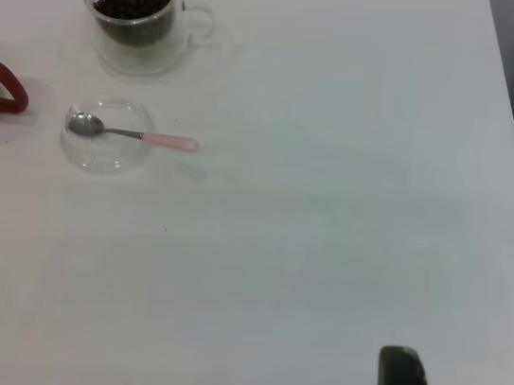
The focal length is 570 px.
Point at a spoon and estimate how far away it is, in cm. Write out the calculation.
Pixel: (85, 124)
Edge pixels: (70, 121), (194, 151)
Size in pixels = √((194 − 70)² + (151 − 121)²) = 128 px
True size ≈ 12.1 cm
Depth = focal length × true size / size in pixels = 570 × 12.1 / 128 = 53.9 cm
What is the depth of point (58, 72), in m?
0.590
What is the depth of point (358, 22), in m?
0.649
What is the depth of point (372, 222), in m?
0.527
